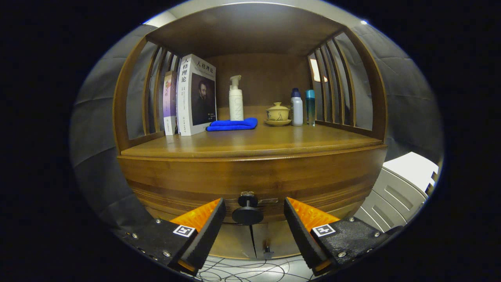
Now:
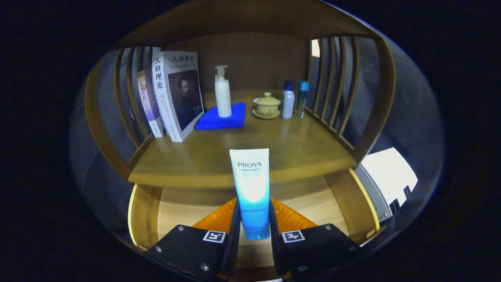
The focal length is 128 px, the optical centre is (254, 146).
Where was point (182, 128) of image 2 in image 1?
[194, 124]
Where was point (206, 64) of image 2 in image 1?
[223, 81]
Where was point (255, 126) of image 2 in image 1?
[267, 131]
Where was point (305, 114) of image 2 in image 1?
[316, 124]
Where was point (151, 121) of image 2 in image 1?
[166, 117]
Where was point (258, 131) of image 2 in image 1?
[270, 130]
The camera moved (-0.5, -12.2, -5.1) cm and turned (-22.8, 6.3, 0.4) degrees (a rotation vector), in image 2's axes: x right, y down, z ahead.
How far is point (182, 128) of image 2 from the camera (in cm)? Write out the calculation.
Match in image 1: (194, 124)
Lens distortion: too large to triangulate
Depth ≈ 28.6 cm
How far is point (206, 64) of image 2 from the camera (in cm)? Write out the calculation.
Match in image 1: (223, 81)
Lens distortion: too large to triangulate
Depth ≈ 32.7 cm
